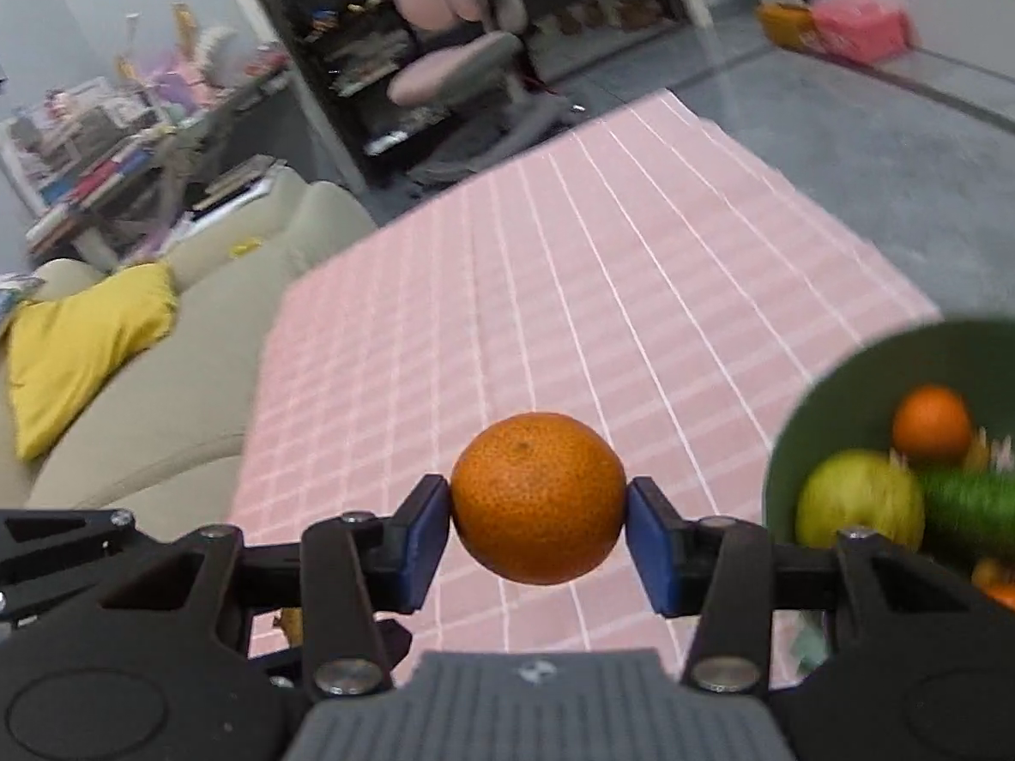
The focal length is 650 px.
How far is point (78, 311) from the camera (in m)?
1.14
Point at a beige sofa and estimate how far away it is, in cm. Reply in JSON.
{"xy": [146, 431], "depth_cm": 81.8}
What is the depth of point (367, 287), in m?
0.84
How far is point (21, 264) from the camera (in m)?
1.45
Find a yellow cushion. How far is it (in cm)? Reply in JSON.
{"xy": [81, 345], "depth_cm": 106.2}
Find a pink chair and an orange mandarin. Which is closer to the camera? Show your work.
Pink chair: pixel (455, 17), depth ≈ 210.1 cm
Orange mandarin: pixel (539, 510), depth ≈ 12.4 cm
Comparison: 12.4 < 210.1
Closer: orange mandarin
